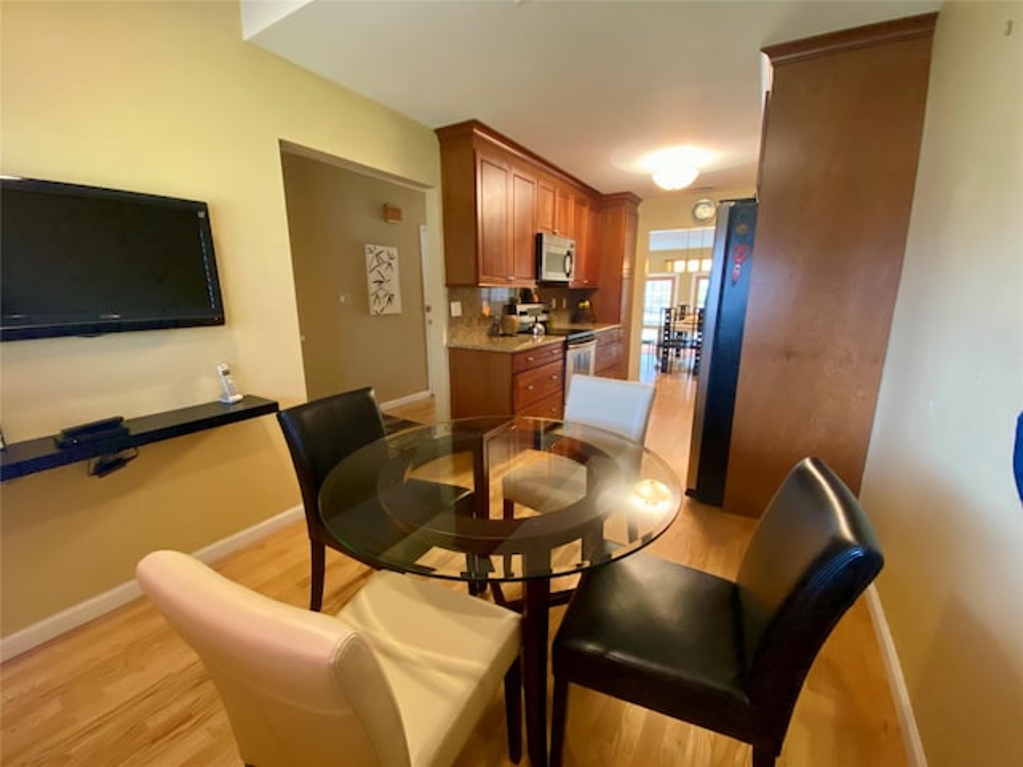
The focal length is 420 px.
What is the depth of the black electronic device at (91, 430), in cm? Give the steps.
Endpoints: (55, 441), (125, 425)
Physical span ≈ 25.7 cm
Apparent span = √((125 − 55)² + (441 − 425)²) = 72 px
Distance from the camera = focal length × physical span / apparent span = 420 × 25.7 / 72 = 149.9 cm
